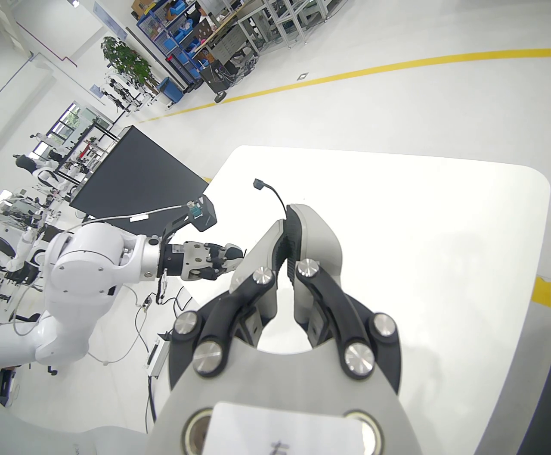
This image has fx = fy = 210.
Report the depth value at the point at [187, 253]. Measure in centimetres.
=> About 36.4 centimetres
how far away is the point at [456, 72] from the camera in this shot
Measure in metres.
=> About 1.415 metres
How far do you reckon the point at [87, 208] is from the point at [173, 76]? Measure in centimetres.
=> About 585.0 centimetres
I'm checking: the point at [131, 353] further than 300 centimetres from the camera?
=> Nope
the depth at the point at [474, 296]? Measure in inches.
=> About 12.0 inches
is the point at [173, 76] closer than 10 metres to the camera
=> Yep
